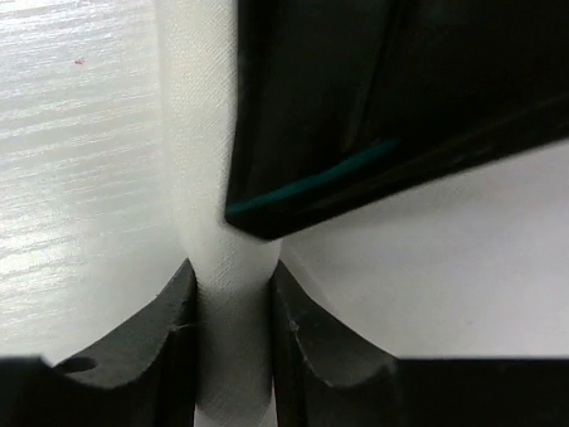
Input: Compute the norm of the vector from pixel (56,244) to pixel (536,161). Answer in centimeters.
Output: about 16.4 cm
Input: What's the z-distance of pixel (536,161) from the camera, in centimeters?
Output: about 18.1 cm
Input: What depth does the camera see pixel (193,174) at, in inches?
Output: about 5.1 in
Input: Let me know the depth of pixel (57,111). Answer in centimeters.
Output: about 13.2 cm
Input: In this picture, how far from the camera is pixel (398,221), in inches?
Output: about 6.6 in
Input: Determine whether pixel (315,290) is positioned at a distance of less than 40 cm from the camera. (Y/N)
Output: Y
